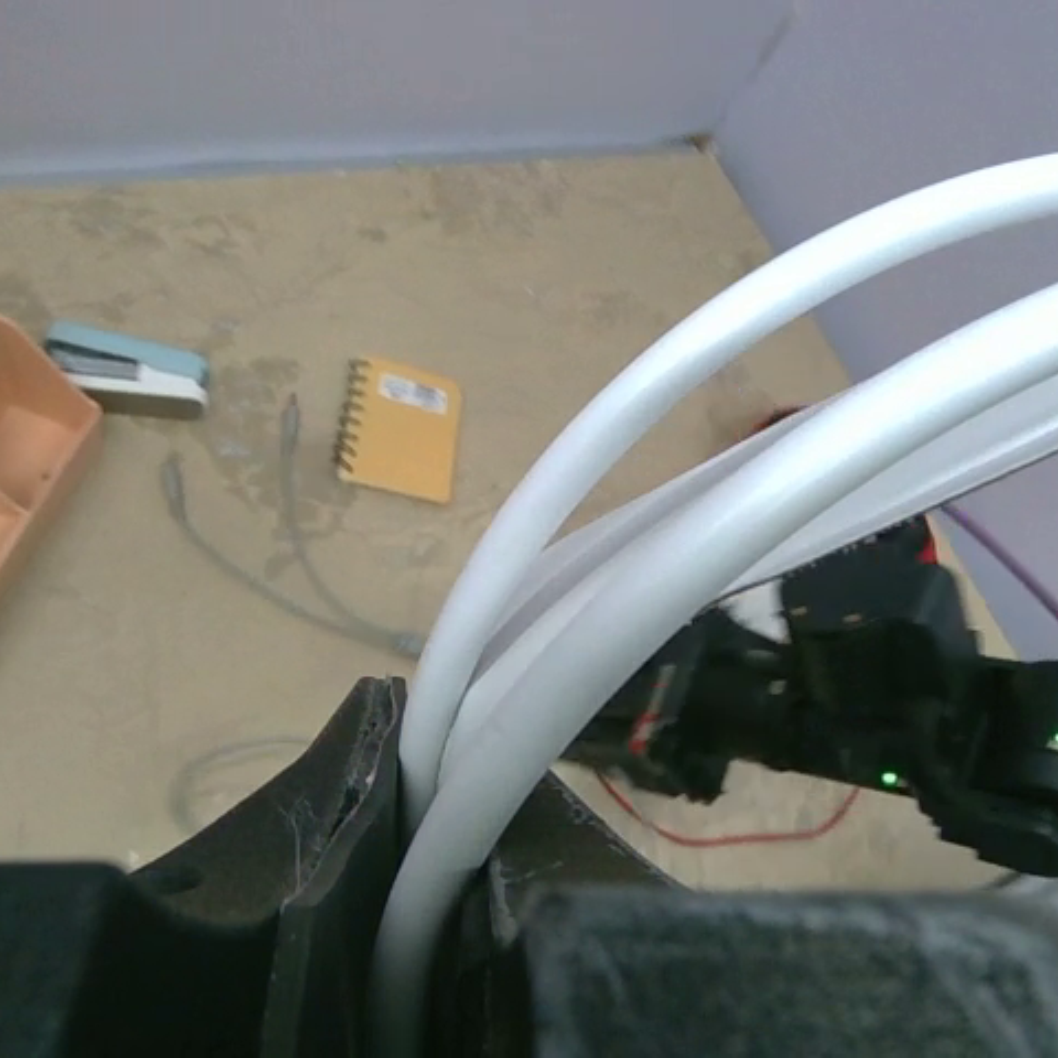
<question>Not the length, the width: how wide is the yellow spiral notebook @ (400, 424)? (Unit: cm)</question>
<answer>8.4cm.</answer>
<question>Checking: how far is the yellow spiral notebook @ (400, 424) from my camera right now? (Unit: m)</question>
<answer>0.679m.</answer>
